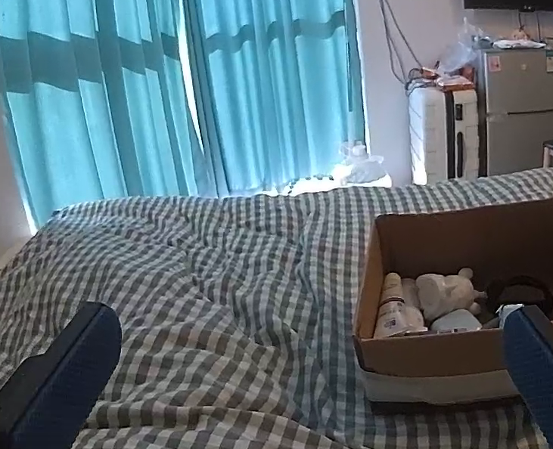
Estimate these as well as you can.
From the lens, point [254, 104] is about 97.5 in away.
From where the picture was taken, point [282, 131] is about 99.7 in away.
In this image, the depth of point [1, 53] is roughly 36.6 in.
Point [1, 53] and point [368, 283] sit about 40.0 in from each other.
